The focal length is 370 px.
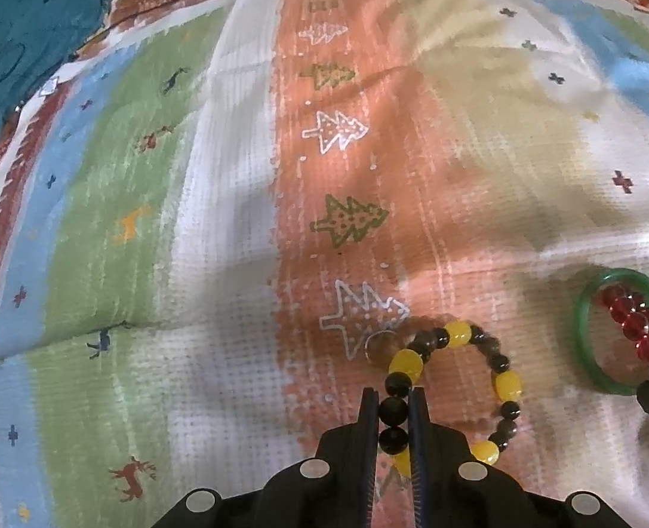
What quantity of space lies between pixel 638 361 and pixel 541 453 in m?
0.078

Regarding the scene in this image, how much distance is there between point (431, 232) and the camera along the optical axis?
187mm

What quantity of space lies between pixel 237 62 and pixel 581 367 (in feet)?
1.108

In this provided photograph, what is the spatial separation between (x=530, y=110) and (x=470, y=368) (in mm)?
191

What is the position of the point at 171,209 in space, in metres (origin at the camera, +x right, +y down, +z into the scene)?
(-0.098, -0.036, 0.219)

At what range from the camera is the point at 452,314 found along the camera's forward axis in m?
0.167

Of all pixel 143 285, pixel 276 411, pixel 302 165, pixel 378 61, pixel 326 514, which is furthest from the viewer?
pixel 378 61

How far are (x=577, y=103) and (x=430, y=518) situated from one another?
0.299 metres

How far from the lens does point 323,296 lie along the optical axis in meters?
0.172

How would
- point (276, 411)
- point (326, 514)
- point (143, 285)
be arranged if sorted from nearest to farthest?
point (326, 514) → point (276, 411) → point (143, 285)

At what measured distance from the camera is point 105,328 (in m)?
0.182

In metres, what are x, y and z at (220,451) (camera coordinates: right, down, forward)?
(-0.052, 0.085, 0.151)

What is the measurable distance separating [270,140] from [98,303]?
0.150m

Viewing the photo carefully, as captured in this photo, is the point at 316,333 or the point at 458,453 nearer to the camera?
the point at 458,453

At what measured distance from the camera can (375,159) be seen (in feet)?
0.711

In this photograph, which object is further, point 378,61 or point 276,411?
point 378,61

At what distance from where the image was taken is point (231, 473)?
14.6cm

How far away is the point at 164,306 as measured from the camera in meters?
0.188

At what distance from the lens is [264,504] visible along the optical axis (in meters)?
0.064

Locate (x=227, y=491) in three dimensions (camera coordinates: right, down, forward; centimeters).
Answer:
(-5.0, 10.1, 14.2)

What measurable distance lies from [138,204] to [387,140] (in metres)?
0.170

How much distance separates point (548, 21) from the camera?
0.932ft

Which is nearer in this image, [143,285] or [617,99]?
[143,285]
